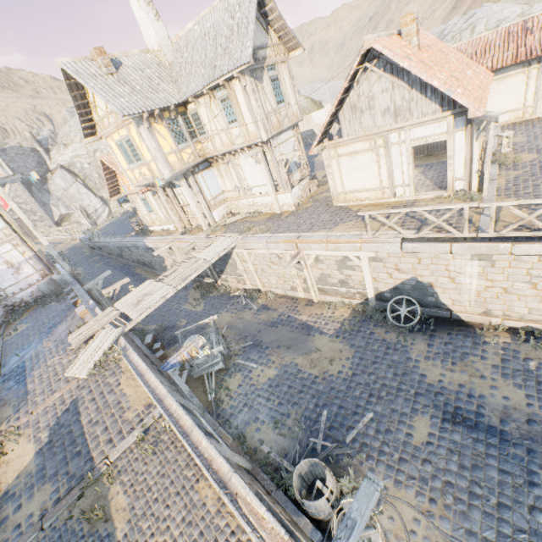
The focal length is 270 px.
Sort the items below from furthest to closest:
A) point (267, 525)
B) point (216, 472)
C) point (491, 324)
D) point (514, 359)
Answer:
1. point (491, 324)
2. point (514, 359)
3. point (216, 472)
4. point (267, 525)

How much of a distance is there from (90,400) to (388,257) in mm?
10868

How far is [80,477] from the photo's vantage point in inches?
240

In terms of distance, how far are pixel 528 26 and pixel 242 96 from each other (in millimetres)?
15700

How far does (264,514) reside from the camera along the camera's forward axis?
14.5 ft

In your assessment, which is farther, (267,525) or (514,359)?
(514,359)

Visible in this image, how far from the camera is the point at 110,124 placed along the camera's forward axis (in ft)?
46.7

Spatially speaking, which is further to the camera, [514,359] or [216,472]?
[514,359]

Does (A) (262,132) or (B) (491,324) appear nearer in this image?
(B) (491,324)

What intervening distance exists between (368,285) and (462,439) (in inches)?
224

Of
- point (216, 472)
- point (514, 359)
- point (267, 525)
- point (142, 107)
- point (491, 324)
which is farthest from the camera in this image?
point (142, 107)

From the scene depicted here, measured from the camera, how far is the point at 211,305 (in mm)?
16453

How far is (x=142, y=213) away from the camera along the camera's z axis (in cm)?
2216

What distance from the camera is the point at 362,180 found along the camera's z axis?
12.5m

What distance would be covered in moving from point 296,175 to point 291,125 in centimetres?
263

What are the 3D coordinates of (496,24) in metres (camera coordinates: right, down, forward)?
(18.78, -20.54, 22.55)

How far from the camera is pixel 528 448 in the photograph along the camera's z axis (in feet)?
21.2

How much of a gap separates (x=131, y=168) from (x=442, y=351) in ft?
57.5

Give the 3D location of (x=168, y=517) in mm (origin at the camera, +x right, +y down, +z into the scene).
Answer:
(-1854, 4448, 4883)

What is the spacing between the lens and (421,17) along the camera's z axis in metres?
65.7

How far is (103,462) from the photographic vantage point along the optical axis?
6.20m

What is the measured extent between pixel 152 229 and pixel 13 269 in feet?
29.6

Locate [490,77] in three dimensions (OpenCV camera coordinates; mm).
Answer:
(9845, -8669, 12141)
